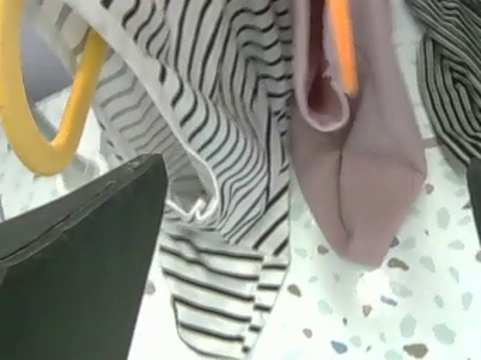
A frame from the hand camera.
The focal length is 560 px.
How far ahead, along the approach direction, is the pink fabric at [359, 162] from the gripper fingers? (in centimeters) ~22.2 cm.
What's the left-right separation from the fingertips to the pink fabric? (in centimeters) 4.1 cm right.
